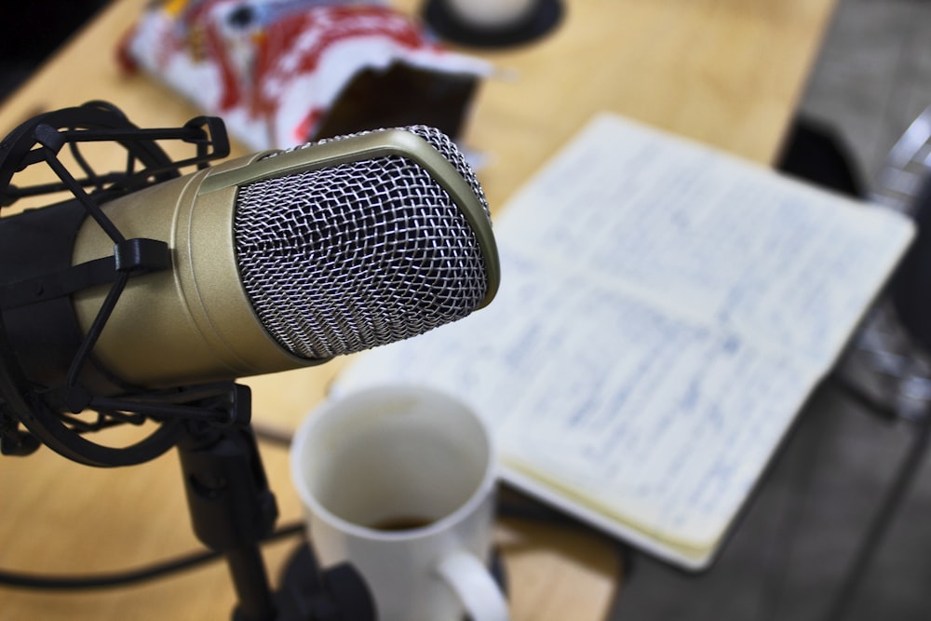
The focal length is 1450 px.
From the camera, how far is the open notebook at column 654, row 329? In cm, please. -> It's 70.7 centimetres away.
Taking depth into account, what's the distance between the microphone head at column 364, row 240 and the white ceramic cup rim at column 377, row 533? In cm, please. -> ~17.1 centimetres
Kindly provide the distance between the open notebook at column 654, row 329 and point column 654, row 410. In cm, please. -> 5.5 centimetres
What's the depth to point column 567, row 358? In cm, please. -> Point column 567, row 358 sits about 69.0 centimetres away.
closer to camera: the white ceramic cup rim at column 377, row 533 or the microphone head at column 364, row 240? -> Should be the microphone head.
How far away from the viewer does point column 654, row 410 sit? In cm, please. -> Around 66.6 centimetres.
